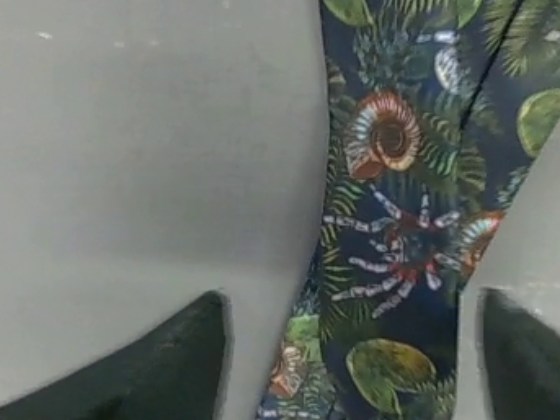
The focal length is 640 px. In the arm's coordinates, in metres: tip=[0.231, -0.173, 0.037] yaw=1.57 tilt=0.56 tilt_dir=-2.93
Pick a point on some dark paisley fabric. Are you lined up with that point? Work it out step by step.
Dark paisley fabric: at (467, 15)
Going straight down, the gripper lands at: (353, 303)
Error right in the picture ~ 0.024 m
Error up in the picture ~ 0.065 m
Picture right, in the arm's axes = (cos(yaw), sin(yaw)) = (cos(1.57), sin(1.57)) = (0.001, 1.000)
Picture up, in the arm's axes = (-sin(yaw), cos(yaw)) = (-1.000, 0.001)
Move = error right * picture right + error up * picture up = 0.024 * (0.001, 1.000) + 0.065 * (-1.000, 0.001) = (-0.065, 0.024) m
Target = tip + move = (0.231, -0.173) + (-0.065, 0.024) = (0.166, -0.149) m
Distance to move = sqrt((-0.065)**2 + 0.024**2) = 0.069 m
Lined up (within 0.02 m)? 0.069 >= 0.02, so no
